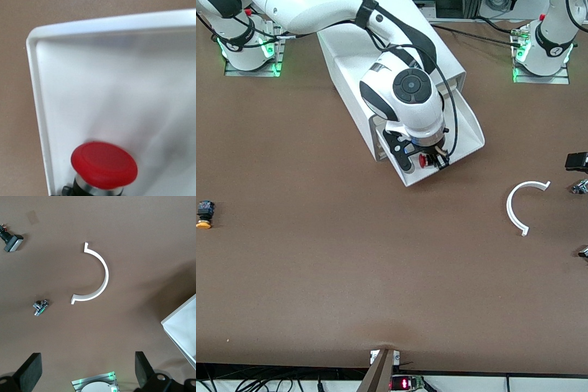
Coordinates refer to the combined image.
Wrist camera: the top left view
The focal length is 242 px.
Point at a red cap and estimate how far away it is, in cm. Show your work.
Pixel: (103, 165)
Edges: (71, 155), (136, 176)
Apparent span = √((136 − 71)² + (176 − 155)²) = 68 px
Real span ≈ 4.0 cm
Distance = focal length × real span ÷ apparent span = 242 × 4.0 ÷ 68 = 14.2 cm
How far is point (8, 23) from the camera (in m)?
0.270
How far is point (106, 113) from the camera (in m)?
0.153
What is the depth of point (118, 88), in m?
0.145
